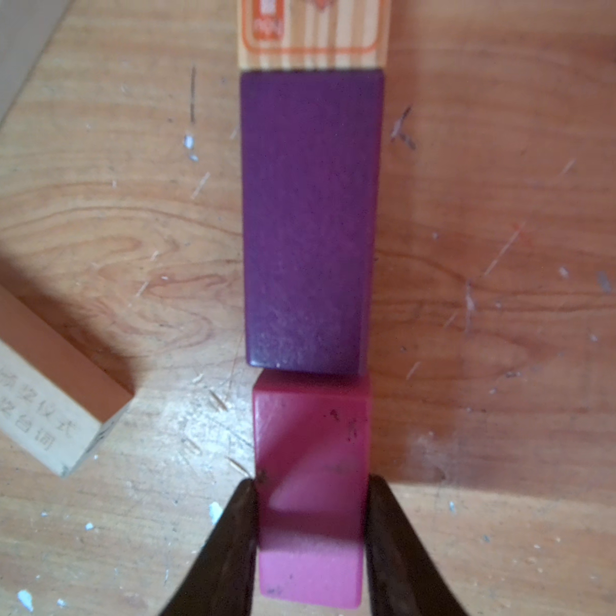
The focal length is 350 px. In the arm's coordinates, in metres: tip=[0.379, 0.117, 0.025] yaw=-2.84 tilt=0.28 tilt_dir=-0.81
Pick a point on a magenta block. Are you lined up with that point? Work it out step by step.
Magenta block: pixel (310, 426)
Where the gripper would land: (315, 497)
Offset right in the image ~ 0.000 m
Offset up in the image ~ 0.026 m
Image right, in the arm's axes = (cos(yaw), sin(yaw)) = (cos(-2.84), sin(-2.84)) = (-0.955, -0.297)
Image up, in the arm's axes = (-sin(yaw), cos(yaw)) = (0.297, -0.955)
Move = offset right * image right + offset up * image up = 0.000 * (-0.955, -0.297) + 0.026 * (0.297, -0.955) = (0.008, -0.025) m
Target = tip + move = (0.379, 0.117) + (0.008, -0.025) = (0.387, 0.092) m
Distance to move = sqrt(0.008**2 + (-0.025)**2) = 0.026 m
Lined up (within 0.02 m)? 0.026 >= 0.02, so no
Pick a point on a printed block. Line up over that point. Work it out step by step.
Printed block: pixel (313, 37)
Where the gripper would land: (315, 497)
Offset right in the image ~ 0.000 m
Offset up in the image ~ 0.102 m
Image right, in the arm's axes = (cos(yaw), sin(yaw)) = (cos(-2.84), sin(-2.84)) = (-0.955, -0.297)
Image up, in the arm's axes = (-sin(yaw), cos(yaw)) = (0.297, -0.955)
Move = offset right * image right + offset up * image up = 0.000 * (-0.955, -0.297) + 0.102 * (0.297, -0.955) = (0.030, -0.097) m
Target = tip + move = (0.379, 0.117) + (0.030, -0.097) = (0.409, 0.020) m
Distance to move = sqrt(0.030**2 + (-0.097)**2) = 0.102 m
Lined up already (within 0.02 m)? 0.102 >= 0.02, so no
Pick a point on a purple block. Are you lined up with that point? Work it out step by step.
Purple block: pixel (310, 214)
Where the gripper would land: (315, 497)
Offset right in the image ~ -0.001 m
Offset up in the image ~ 0.071 m
Image right, in the arm's axes = (cos(yaw), sin(yaw)) = (cos(-2.84), sin(-2.84)) = (-0.955, -0.297)
Image up, in the arm's axes = (-sin(yaw), cos(yaw)) = (0.297, -0.955)
Move = offset right * image right + offset up * image up = -0.001 * (-0.955, -0.297) + 0.071 * (0.297, -0.955) = (0.022, -0.068) m
Target = tip + move = (0.379, 0.117) + (0.022, -0.068) = (0.401, 0.049) m
Distance to move = sqrt(0.022**2 + (-0.068)**2) = 0.071 m
Lined up (within 0.02 m)? 0.071 >= 0.02, so no
